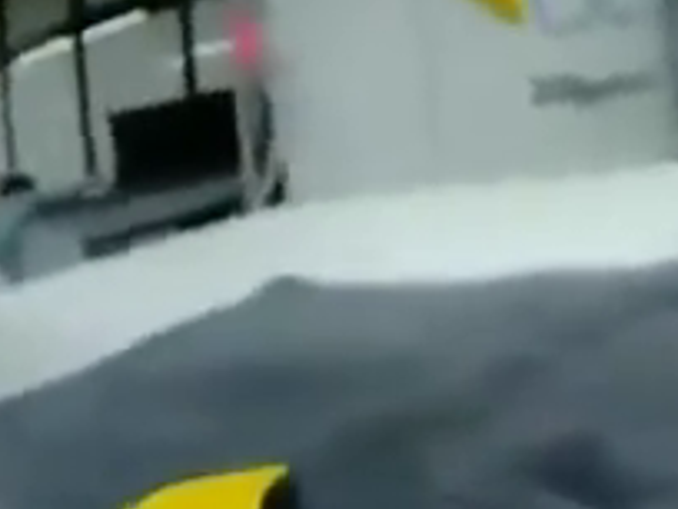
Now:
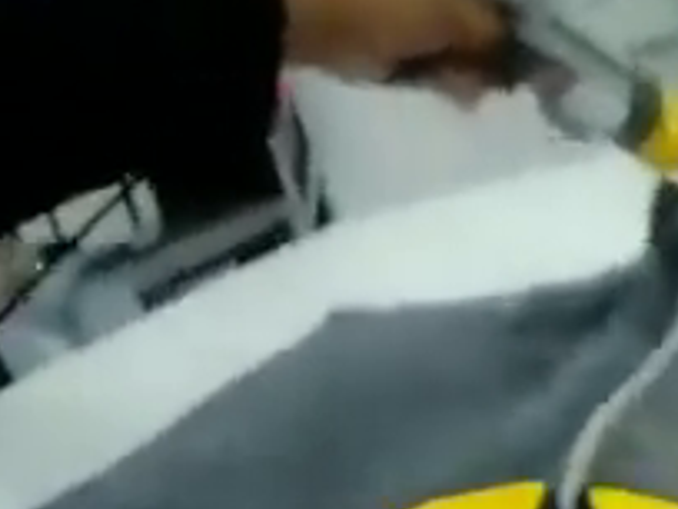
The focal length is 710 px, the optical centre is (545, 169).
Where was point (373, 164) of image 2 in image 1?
[335, 156]
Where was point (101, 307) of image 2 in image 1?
[44, 249]
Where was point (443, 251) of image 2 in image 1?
[387, 242]
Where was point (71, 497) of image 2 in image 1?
out of view
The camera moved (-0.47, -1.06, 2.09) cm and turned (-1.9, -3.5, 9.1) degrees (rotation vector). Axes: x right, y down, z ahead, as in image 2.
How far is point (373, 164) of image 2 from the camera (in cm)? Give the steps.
In image 1: (335, 156)
Lens distortion: too large to triangulate
Depth by eye ≈ 295.7 cm
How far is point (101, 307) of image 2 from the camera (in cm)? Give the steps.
In image 1: (44, 249)
Lens distortion: too large to triangulate
Depth by eye ≈ 204.0 cm
